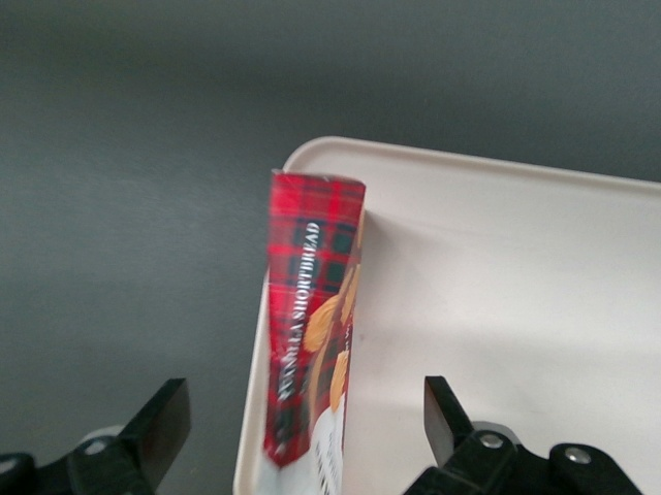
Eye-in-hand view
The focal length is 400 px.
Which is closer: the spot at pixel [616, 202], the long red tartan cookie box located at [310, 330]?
The long red tartan cookie box located at [310, 330].
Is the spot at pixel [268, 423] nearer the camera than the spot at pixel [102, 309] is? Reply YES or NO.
YES.
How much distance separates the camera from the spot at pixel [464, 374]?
26.6 cm.
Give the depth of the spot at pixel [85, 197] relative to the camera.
27.6 cm.
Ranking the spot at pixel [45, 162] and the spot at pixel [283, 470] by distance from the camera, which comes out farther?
The spot at pixel [45, 162].
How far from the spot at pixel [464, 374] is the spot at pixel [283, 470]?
15.1 cm.
